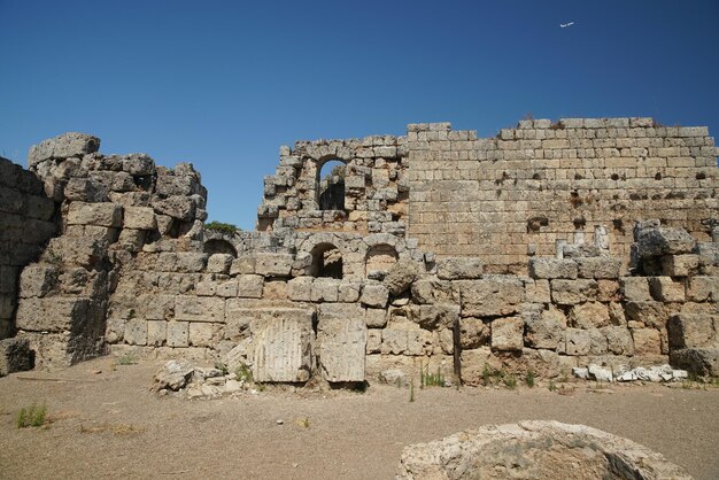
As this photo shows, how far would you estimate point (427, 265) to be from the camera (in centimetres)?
1337

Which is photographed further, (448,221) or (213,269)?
(448,221)

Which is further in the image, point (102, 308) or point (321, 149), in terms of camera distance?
point (321, 149)

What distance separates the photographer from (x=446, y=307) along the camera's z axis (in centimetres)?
655

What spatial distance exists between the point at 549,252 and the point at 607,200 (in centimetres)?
256

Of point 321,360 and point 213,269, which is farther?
point 213,269

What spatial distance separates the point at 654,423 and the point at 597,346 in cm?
211

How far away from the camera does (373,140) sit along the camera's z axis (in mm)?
16578

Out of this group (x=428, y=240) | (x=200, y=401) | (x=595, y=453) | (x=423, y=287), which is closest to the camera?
(x=595, y=453)

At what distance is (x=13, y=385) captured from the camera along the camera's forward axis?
19.1 ft

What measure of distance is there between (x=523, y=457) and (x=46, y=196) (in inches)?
319

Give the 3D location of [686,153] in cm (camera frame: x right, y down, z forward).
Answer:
(1058, -281, 1444)

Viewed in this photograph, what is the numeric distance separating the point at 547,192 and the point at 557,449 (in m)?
13.0

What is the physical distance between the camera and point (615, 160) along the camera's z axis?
14.5 metres

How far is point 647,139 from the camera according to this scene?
14523 mm

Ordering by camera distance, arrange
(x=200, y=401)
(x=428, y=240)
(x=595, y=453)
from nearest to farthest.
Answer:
(x=595, y=453) → (x=200, y=401) → (x=428, y=240)

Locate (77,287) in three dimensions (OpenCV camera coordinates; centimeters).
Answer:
(-452, 76, 714)

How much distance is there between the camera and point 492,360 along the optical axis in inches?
239

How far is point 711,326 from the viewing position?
6324 mm

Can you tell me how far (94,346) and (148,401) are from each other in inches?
105

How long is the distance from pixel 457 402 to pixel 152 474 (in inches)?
131

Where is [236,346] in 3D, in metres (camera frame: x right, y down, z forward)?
(-1.78, 1.53, 6.43)

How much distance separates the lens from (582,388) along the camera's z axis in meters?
5.92
